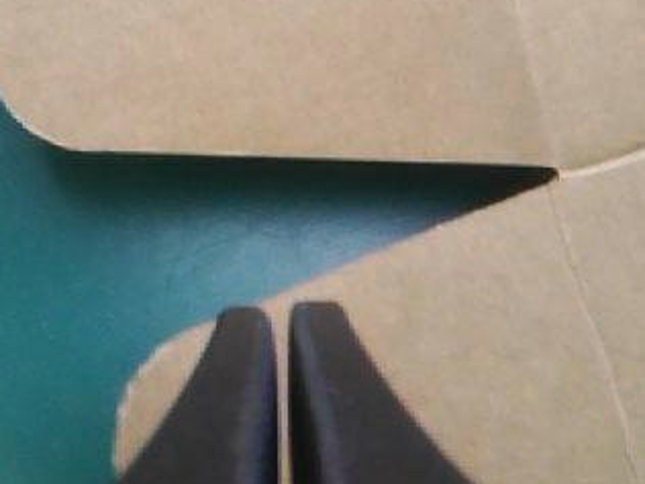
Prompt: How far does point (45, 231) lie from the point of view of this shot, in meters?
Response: 0.212 meters

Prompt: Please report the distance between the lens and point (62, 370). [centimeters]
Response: 20.8 centimeters

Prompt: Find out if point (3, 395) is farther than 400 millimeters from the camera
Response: nope

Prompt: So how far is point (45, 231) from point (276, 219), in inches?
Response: 1.9 inches

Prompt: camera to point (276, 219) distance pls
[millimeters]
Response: 214 millimeters

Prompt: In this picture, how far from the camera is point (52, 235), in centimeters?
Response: 21.2 centimeters

